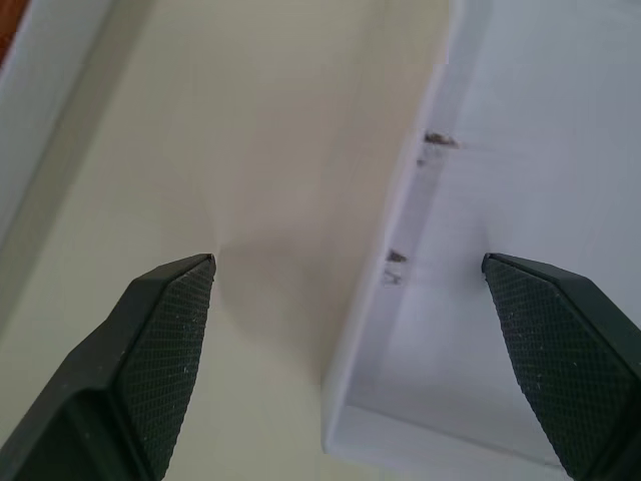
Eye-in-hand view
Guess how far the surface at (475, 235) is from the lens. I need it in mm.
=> 110 millimetres
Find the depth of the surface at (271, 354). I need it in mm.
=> 113 millimetres
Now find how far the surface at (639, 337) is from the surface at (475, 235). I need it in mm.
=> 52 millimetres
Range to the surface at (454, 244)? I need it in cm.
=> 11.1 centimetres
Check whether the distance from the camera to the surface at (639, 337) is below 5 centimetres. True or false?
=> false
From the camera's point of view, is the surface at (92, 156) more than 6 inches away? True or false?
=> false
